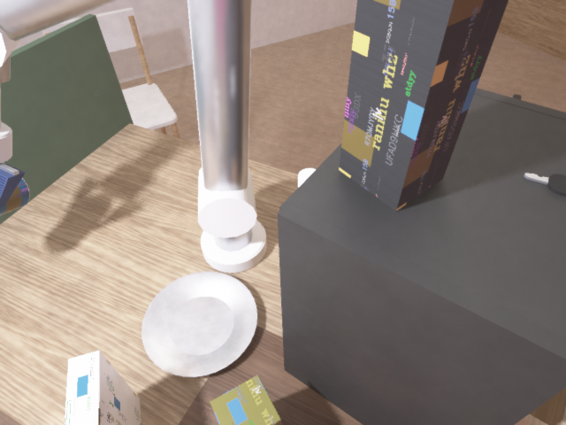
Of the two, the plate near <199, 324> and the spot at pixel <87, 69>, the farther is the spot at pixel <87, 69>.
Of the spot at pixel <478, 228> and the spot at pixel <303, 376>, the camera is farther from the spot at pixel <303, 376>.
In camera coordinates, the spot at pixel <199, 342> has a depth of 66.6 cm.
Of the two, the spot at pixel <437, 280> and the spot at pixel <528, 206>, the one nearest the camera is the spot at pixel <437, 280>.
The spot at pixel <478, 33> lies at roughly 27.4 cm from the camera.
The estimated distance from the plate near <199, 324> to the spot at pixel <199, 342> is 3.3 cm.
